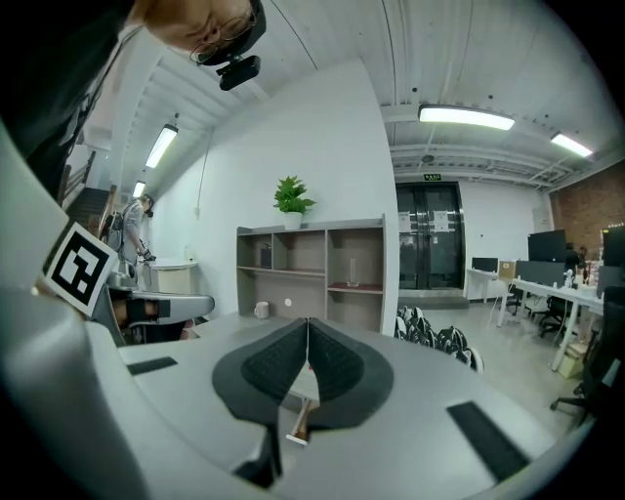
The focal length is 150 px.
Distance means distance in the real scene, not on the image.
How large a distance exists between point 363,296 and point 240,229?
33.52 inches

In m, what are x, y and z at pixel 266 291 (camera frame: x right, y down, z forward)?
(-0.312, 0.304, 0.972)

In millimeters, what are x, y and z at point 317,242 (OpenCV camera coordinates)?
(36, -27, 820)

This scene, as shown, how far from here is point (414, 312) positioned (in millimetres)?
1572

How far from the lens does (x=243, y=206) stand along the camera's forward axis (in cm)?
109.4

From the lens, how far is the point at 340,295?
0.758 m

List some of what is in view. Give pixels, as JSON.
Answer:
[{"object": "drawer", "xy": [302, 423]}]

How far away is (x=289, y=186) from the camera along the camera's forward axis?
27.38 inches

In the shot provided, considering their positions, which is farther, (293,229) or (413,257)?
(413,257)

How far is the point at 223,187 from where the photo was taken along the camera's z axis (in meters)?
1.244

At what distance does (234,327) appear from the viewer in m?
0.727

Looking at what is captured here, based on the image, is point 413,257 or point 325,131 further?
point 413,257

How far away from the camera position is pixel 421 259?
2792mm

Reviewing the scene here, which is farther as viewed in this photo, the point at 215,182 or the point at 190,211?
the point at 190,211

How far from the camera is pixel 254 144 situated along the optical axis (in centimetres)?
109.0

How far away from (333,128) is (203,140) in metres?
2.085

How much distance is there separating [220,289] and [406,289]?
336.1cm

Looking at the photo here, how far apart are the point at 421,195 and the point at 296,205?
3402 mm
